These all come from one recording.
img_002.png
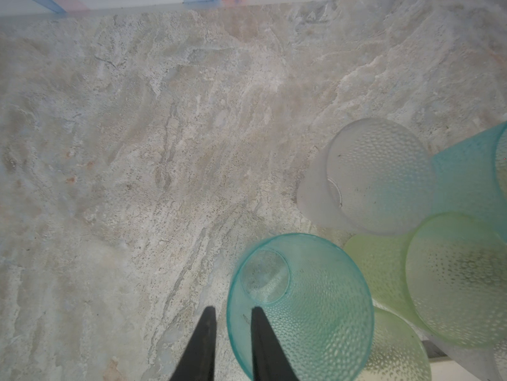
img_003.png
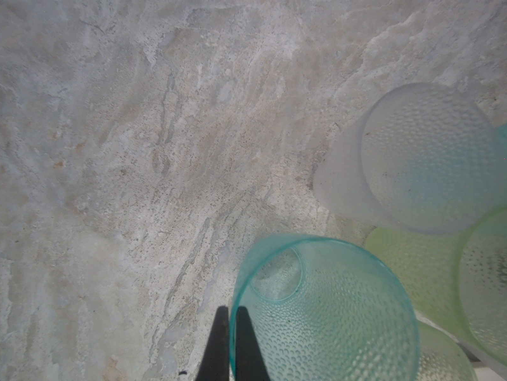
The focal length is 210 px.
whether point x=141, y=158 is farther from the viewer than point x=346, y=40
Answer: no
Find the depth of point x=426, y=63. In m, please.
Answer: 0.243 meters
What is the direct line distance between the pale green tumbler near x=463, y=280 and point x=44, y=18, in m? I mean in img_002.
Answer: 0.490 meters
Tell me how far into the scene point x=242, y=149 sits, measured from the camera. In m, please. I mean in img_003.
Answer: 0.215 meters
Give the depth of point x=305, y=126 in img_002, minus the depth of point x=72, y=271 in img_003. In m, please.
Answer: 0.078 meters
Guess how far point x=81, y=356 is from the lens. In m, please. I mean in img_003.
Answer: 0.180 meters
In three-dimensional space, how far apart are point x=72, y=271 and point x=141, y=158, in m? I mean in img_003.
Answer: 0.119 meters
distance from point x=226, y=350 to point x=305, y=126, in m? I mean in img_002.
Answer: 0.244 meters
